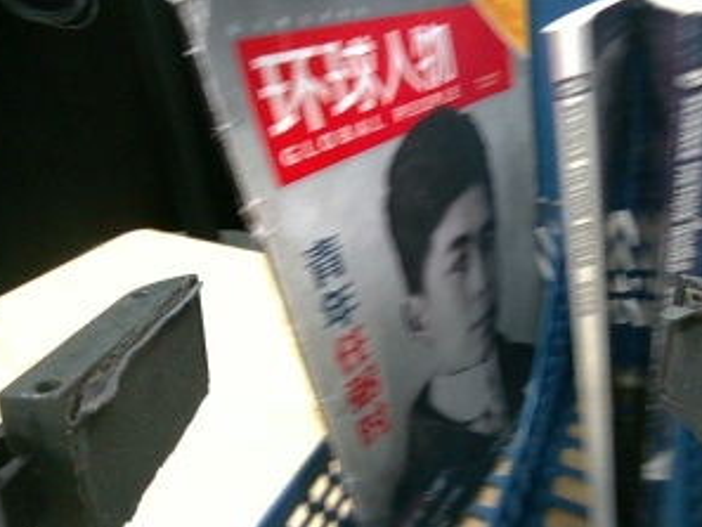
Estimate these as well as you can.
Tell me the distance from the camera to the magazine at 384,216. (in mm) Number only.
218
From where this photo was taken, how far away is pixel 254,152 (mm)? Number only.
170
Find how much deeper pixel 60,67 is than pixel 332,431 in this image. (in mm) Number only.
1222
